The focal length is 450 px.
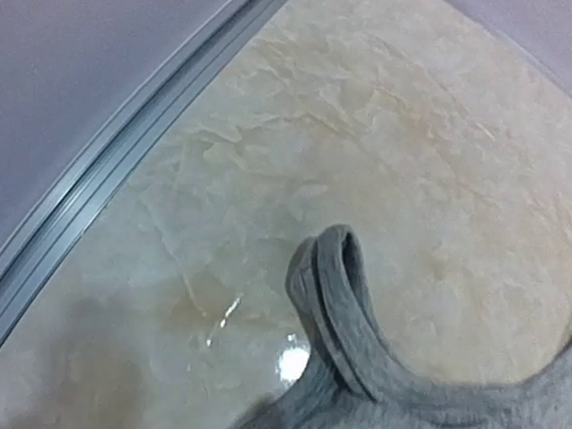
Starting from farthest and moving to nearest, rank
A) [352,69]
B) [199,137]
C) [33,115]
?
1. [352,69]
2. [199,137]
3. [33,115]

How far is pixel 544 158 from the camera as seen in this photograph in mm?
286

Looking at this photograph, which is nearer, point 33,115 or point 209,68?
point 33,115

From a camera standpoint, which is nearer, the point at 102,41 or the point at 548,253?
the point at 102,41

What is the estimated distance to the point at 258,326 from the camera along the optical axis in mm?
219

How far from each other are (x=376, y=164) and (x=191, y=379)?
156 mm

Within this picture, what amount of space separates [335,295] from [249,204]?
6.9 cm

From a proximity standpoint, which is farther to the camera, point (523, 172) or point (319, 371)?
point (523, 172)

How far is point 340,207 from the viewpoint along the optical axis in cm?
24.6

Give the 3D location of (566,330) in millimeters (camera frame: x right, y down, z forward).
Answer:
(184, 71, 249)

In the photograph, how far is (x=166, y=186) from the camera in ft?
0.765

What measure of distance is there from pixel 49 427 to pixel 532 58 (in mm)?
418

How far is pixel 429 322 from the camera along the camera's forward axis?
0.234 m

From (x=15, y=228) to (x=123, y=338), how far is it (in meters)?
0.086

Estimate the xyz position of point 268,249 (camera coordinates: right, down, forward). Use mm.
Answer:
(-9, 18, 232)

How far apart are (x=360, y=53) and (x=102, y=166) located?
0.581 ft

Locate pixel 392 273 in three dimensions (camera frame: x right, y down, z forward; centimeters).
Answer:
(5.8, 3.1, 23.9)

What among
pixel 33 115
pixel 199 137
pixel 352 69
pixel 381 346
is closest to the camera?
pixel 33 115

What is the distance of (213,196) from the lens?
0.236m

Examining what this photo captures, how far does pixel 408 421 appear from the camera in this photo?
21.6 cm

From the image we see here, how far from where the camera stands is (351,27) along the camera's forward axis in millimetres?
290

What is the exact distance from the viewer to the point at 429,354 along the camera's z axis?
0.752 ft

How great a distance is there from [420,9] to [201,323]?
0.888 ft
